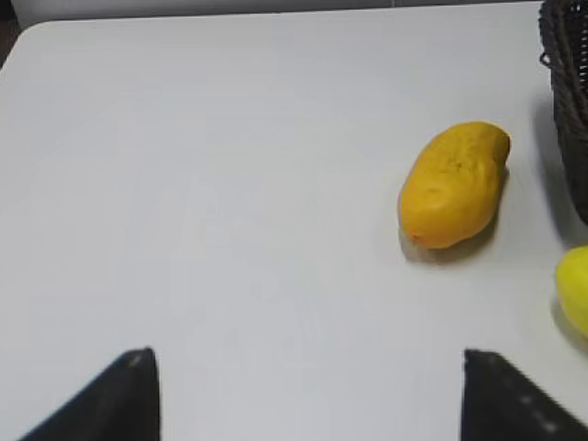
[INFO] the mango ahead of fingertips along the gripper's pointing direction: 0.324 m.
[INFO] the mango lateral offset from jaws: 0.102 m to the right.
